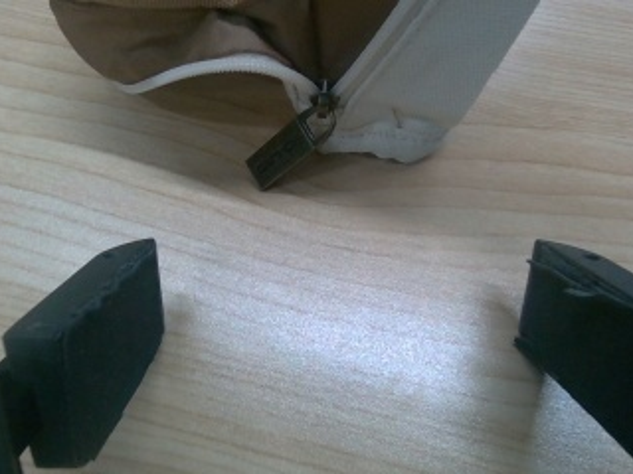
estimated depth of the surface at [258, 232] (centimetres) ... 11.2
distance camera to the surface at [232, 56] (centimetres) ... 9.0
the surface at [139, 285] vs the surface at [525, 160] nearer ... surface at [139, 285]
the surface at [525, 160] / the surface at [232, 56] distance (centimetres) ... 8.7
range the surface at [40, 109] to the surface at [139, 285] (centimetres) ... 9.1
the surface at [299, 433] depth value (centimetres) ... 9.0
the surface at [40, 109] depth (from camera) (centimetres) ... 13.1
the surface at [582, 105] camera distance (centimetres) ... 13.6
